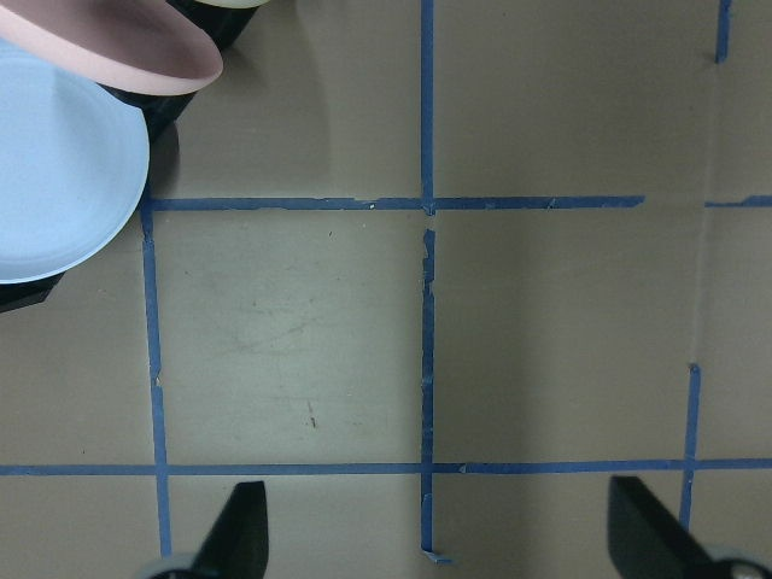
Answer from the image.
Estimate the left/right move needed to align the gripper with the plate at (129, 45).
[A] 179 mm to the right
[B] 179 mm to the left
-> B
How much more must the gripper move forward for its fingers to be level with the plate at (129, 45)?
[A] 396 mm
[B] 217 mm
-> B
Self-check: in my camera frame, up or down to aim at the plate at (129, 45)?
[A] up
[B] down
-> A
